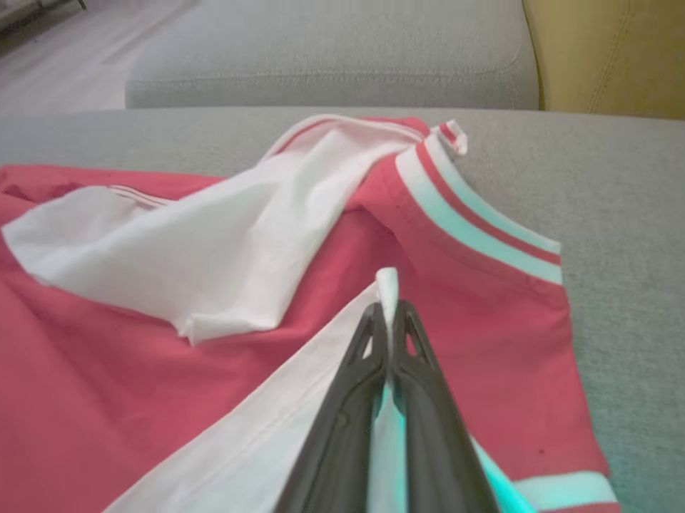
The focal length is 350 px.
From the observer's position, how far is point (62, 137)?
0.323 metres

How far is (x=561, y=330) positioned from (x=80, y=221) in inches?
7.37

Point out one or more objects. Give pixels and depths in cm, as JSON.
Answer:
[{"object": "yellow cushion", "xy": [684, 57], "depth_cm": 26.7}, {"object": "grey back cushion", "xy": [327, 49], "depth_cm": 43.3}, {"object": "striped cuff", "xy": [478, 221], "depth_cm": 11.6}]

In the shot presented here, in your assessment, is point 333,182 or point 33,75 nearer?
point 333,182

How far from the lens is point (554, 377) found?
112mm

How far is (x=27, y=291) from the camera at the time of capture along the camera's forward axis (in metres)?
0.149

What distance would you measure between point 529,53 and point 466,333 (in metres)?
0.439

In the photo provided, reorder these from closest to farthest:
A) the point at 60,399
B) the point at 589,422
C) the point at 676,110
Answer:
the point at 589,422 < the point at 60,399 < the point at 676,110

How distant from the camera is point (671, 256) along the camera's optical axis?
0.142 m

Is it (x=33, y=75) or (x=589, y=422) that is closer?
(x=589, y=422)

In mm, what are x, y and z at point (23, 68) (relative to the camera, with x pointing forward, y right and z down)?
(1777, -1468, -868)

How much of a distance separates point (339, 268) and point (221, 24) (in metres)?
0.524

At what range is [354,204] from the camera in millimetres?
123

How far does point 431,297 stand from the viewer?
0.127 m

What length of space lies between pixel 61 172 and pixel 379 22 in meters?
0.380

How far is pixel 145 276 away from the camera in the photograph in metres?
0.135

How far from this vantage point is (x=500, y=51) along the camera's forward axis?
0.400 meters

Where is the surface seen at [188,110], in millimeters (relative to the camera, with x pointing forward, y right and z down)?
(327, -131, -125)
